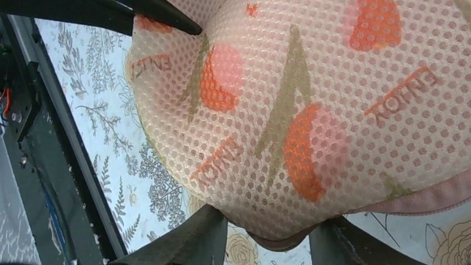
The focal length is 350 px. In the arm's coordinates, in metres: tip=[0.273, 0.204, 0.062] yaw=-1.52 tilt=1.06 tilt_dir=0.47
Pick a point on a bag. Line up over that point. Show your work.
Bag: at (372, 83)
Going straight down, the gripper lands at: (329, 196)
Offset right in the picture ≈ 0.053 m
Offset up in the picture ≈ 0.039 m
Picture right, in the arm's axes = (cos(yaw), sin(yaw)) = (cos(-1.52), sin(-1.52)) = (0.051, -0.999)
Picture up, in the arm's axes = (-sin(yaw), cos(yaw)) = (0.999, 0.051)
Move = offset right × picture right + offset up × picture up = 0.053 × (0.051, -0.999) + 0.039 × (0.999, 0.051) = (0.042, -0.051) m
New position = tip + move = (0.273, 0.204) + (0.042, -0.051) = (0.315, 0.153) m
Length of the move = √(0.042² + (-0.051)²) = 0.066 m
Lined up before moving (within 0.02 m)? 0.066 ≥ 0.02, so no
